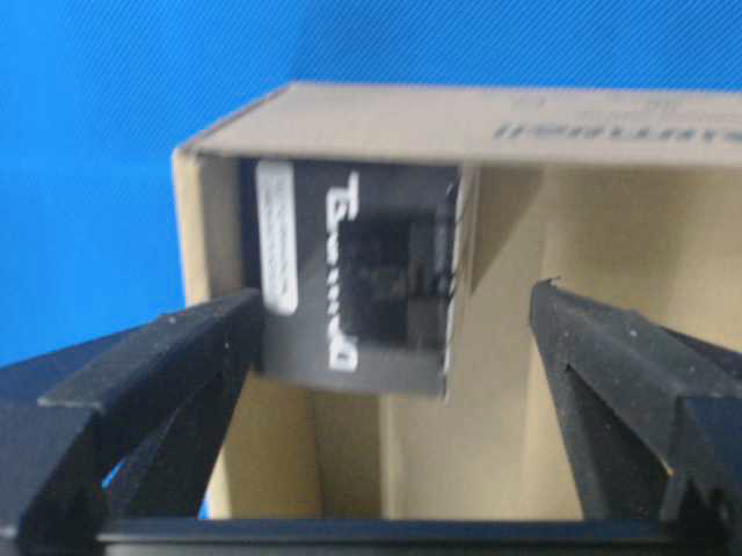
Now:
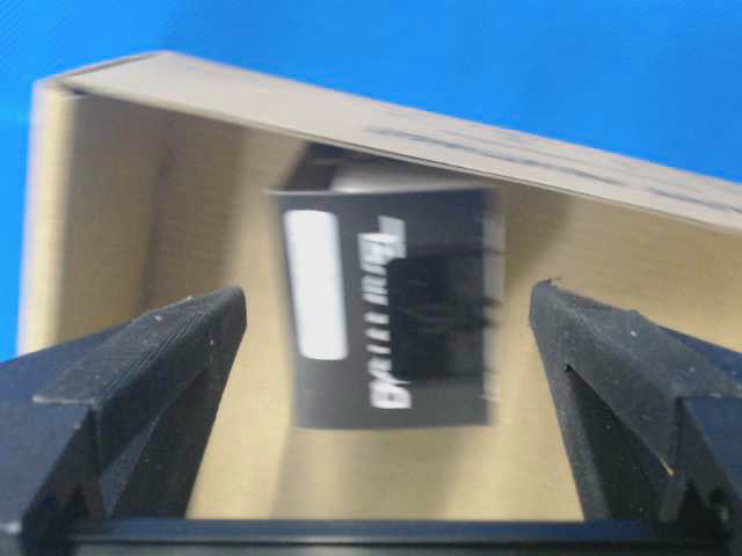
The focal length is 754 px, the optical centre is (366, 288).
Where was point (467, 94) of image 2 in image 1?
[580, 64]
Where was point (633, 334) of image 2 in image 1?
on the gripper
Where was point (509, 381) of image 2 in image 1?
hidden
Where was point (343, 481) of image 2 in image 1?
[523, 484]
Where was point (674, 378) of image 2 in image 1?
on the gripper
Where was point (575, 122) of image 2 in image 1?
[711, 67]
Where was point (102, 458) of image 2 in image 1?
on the gripper
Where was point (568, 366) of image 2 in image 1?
on the gripper
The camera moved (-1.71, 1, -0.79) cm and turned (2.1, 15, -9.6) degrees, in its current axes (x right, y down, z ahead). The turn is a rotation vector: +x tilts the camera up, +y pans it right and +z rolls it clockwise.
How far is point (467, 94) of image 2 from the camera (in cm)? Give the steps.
In image 1: (580, 64)
Lens distortion: small
Corrected for the turn = (580, 64) rotated by (-2.1, -15, 9.6) degrees = (407, 123)
Disparity in x = 407 - 467 = -60 px
Pixels from centre = 407 - 366 = 41 px
Depth = (focal length · move right - pixels from centre · move ahead) / disparity = (754 · (-1.71) - 41 · (-0.79)) / (-60) = (-1289.34 - (-32.39)) / (-60) = -1256.95 / (-60) = 20.9 cm
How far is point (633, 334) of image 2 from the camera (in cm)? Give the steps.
In image 1: it moves with the camera, so can't triangulate
Depth by eye ≈ 11.7 cm
